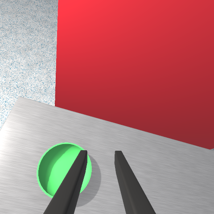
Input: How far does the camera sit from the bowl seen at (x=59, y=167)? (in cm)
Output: It's roughly 33.9 centimetres from the lens.
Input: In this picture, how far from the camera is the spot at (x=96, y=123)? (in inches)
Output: About 16.7 inches from the camera.
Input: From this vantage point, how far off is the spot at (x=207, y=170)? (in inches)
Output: 18.2 inches, roughly.
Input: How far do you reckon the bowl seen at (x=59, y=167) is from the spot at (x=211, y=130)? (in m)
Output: 1.162 metres
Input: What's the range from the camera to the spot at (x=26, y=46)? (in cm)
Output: Depth: 149.5 centimetres.
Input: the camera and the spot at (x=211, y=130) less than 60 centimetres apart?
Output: No
